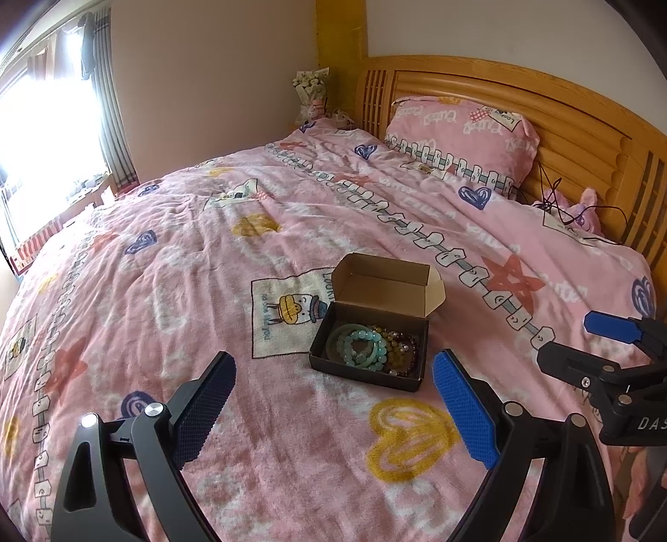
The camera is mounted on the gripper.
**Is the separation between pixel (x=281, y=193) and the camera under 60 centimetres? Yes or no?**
No

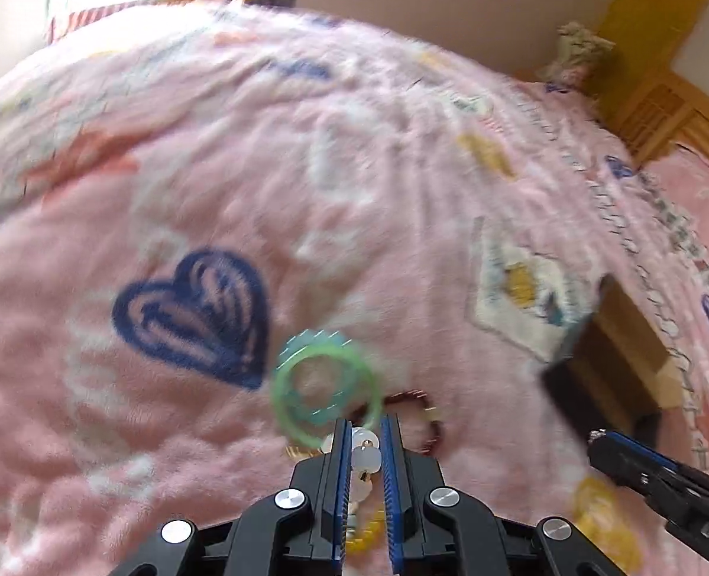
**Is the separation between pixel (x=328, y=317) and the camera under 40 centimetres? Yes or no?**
Yes

